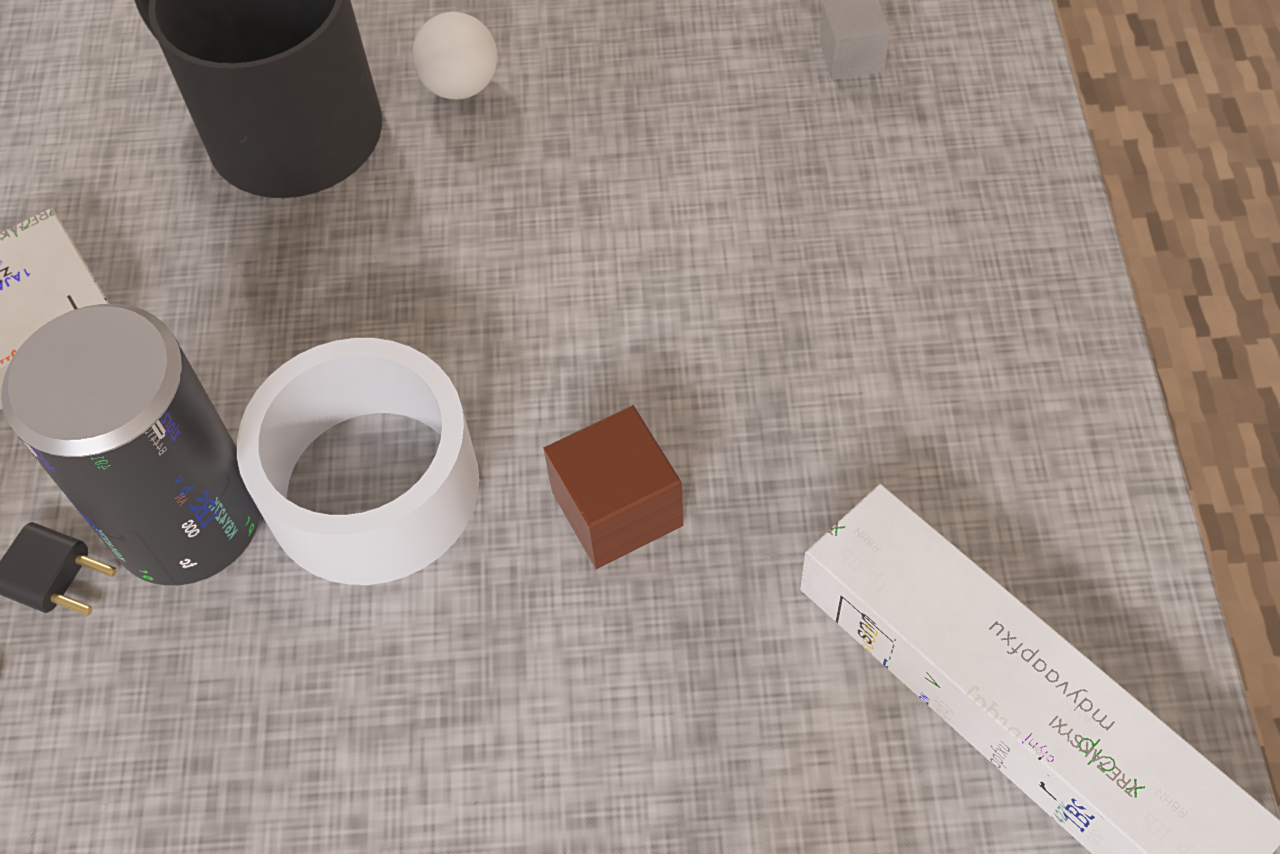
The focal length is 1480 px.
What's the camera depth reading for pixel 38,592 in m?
0.616 m
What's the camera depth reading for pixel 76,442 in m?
0.527 m
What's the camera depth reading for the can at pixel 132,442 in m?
0.532 m
